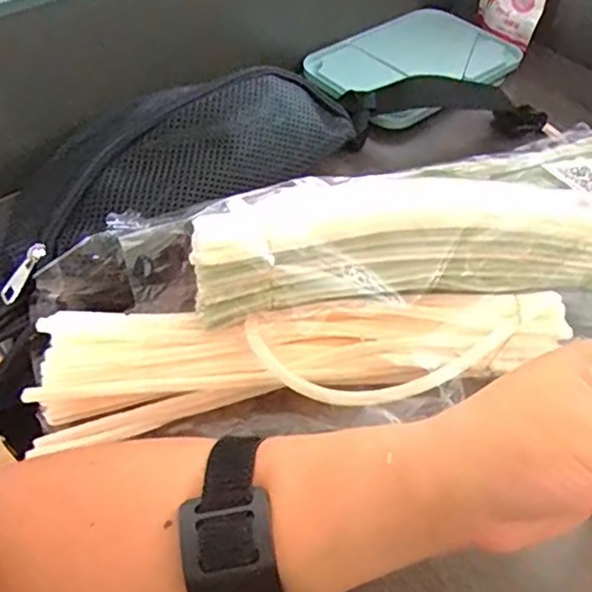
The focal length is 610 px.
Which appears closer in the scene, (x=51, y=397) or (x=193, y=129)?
(x=51, y=397)

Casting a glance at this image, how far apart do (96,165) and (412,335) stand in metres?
0.219

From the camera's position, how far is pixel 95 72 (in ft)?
1.638

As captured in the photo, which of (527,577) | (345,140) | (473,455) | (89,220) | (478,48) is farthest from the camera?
(478,48)

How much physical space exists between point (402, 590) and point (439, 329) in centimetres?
14.1

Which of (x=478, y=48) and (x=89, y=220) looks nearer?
(x=89, y=220)

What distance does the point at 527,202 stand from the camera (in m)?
0.345

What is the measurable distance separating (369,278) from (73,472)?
18.0 centimetres

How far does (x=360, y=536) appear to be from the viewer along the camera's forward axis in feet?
0.773

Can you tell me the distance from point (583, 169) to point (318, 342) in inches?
8.11

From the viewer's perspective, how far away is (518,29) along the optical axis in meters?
0.612

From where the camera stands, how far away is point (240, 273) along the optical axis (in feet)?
1.030

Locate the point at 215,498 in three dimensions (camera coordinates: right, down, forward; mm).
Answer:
(-32, 81, 244)

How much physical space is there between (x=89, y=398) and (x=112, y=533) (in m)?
0.103

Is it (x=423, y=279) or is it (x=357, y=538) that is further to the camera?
(x=423, y=279)

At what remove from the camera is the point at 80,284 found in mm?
351

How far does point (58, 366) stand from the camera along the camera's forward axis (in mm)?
323

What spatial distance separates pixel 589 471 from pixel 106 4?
423 mm

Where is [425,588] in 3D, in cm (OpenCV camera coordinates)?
(6.4, 14.4, 29.9)

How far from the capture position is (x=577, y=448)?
0.210 meters

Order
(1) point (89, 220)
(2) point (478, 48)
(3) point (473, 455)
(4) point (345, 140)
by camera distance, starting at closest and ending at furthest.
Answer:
(3) point (473, 455) → (1) point (89, 220) → (4) point (345, 140) → (2) point (478, 48)

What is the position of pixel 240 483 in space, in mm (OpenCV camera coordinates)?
(-23, 77, 249)

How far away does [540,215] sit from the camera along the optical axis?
13.70 inches
